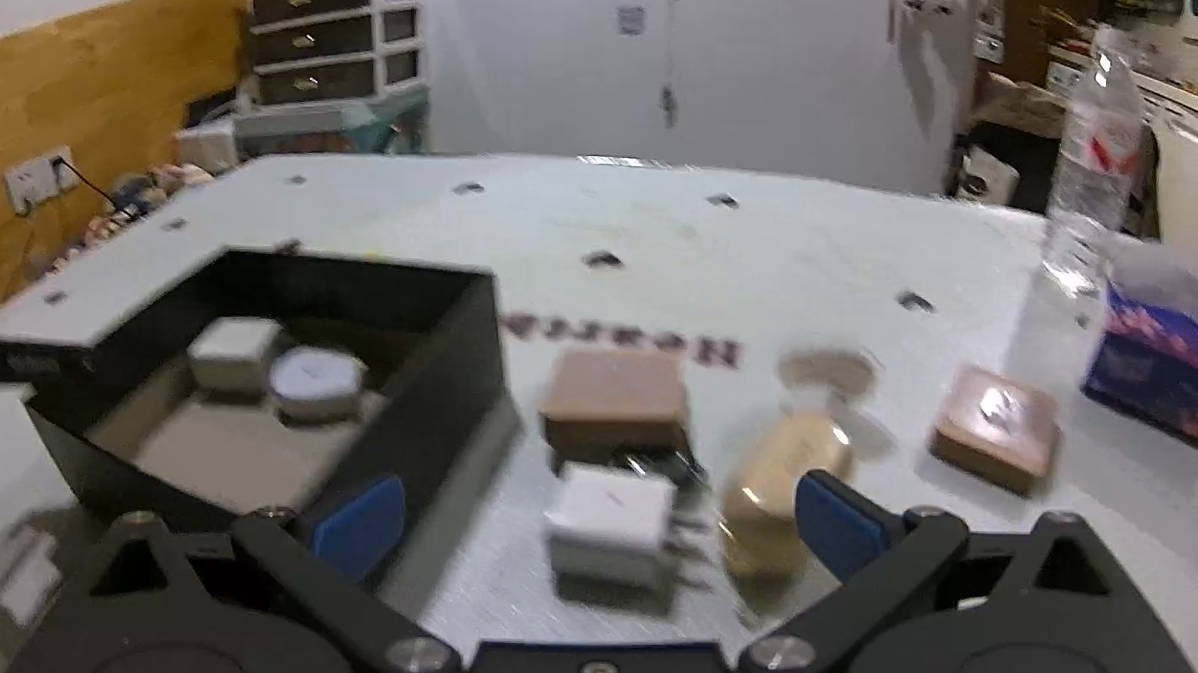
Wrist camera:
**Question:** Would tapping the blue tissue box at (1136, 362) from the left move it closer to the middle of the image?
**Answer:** no

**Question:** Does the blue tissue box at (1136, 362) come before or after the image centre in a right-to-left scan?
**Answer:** before

